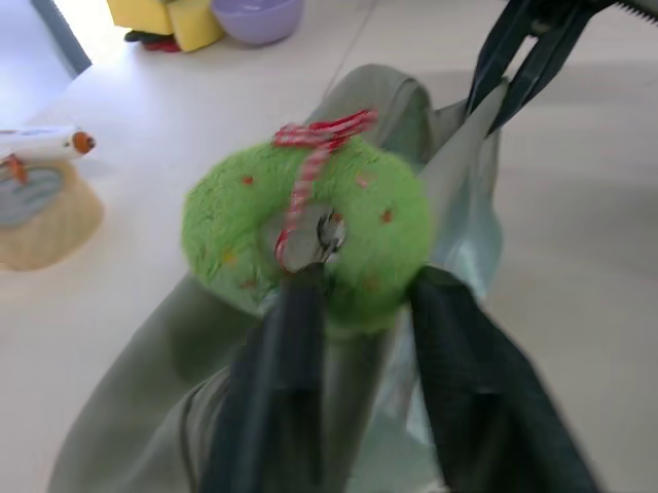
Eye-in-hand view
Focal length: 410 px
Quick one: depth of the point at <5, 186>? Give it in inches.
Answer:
In camera coordinates, the point at <5, 186> has a depth of 14.1 inches.
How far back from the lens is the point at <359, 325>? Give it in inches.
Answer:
Measured from the camera, the point at <359, 325> is 3.9 inches away.
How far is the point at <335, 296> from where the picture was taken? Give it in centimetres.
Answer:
The z-distance from the camera to the point at <335, 296> is 9.9 centimetres.
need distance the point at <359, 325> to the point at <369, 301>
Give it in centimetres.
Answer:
The distance separating the point at <359, 325> and the point at <369, 301> is roughly 0.7 centimetres.
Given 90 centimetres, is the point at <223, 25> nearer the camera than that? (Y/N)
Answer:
Y
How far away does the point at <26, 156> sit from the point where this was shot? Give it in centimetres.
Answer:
The z-distance from the camera to the point at <26, 156> is 37.3 centimetres.
